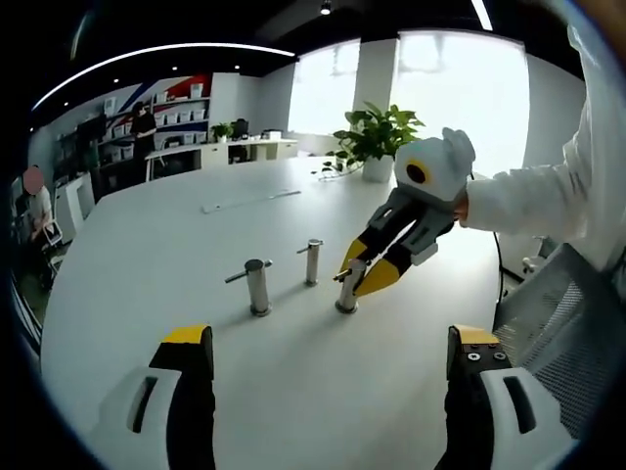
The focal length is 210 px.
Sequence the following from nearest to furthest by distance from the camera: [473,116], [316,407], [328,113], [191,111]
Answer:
[316,407] → [473,116] → [328,113] → [191,111]

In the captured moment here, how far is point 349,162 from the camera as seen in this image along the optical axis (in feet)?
2.552

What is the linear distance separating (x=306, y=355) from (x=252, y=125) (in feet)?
20.061

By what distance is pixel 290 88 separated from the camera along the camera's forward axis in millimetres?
3627

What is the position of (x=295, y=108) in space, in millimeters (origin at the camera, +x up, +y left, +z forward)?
(2766, 643, 3724)

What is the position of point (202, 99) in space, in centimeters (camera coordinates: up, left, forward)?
(341.0, 301.1, 352.4)

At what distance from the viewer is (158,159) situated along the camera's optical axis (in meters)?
2.983

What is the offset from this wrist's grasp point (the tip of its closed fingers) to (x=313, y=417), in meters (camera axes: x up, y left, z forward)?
(-0.087, 0.014, 0.007)

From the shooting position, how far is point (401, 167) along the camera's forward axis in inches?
7.71

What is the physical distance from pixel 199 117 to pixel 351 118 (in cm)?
501.3

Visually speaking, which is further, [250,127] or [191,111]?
[250,127]

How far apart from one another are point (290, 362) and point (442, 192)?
0.715ft

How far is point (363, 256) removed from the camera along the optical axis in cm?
21.8

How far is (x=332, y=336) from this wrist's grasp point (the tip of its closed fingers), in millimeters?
97

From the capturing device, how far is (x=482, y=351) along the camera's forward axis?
0.067 m

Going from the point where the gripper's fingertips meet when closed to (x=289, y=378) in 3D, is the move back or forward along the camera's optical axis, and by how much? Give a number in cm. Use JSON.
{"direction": "forward", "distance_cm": 3.9}

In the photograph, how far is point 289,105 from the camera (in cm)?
381.0

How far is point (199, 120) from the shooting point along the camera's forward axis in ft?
12.374

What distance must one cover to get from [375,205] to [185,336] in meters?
0.572

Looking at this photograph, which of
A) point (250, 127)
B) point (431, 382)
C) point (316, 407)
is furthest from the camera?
point (250, 127)

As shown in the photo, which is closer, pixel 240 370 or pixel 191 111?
pixel 240 370

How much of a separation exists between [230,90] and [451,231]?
5.911 metres

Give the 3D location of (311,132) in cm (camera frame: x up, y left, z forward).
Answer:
(204.2, 28.3, 360.5)

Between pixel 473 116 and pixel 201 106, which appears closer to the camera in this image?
pixel 473 116

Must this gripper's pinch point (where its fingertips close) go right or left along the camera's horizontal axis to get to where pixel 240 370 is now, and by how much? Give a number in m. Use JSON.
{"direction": "left", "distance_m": 0.083}

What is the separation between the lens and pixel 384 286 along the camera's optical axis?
19.7 cm

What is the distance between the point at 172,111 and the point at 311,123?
3.492 meters
